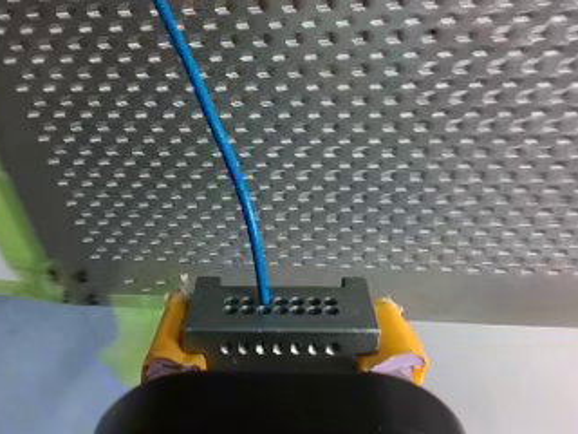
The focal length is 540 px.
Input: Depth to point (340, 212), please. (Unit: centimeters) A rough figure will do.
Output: 42 cm
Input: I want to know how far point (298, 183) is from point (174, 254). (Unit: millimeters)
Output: 135 mm
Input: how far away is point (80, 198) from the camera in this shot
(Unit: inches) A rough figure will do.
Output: 17 in
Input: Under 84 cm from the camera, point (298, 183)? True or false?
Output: true
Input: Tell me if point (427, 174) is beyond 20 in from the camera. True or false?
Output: false
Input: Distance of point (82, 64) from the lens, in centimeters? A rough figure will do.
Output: 36 cm
